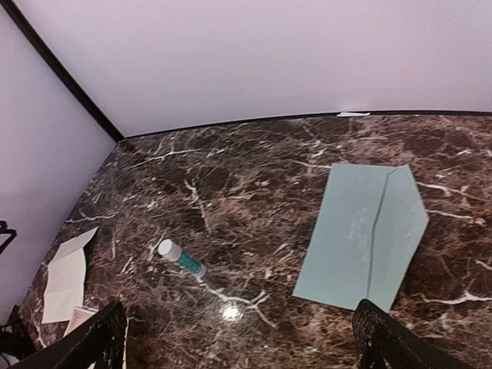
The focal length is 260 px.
From the camera's view, to which side is the envelope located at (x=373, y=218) displaced from the gripper, left or right?
=> right
If the envelope must end up exactly halfway across the photo, which way does it travel, left or right?
=> left
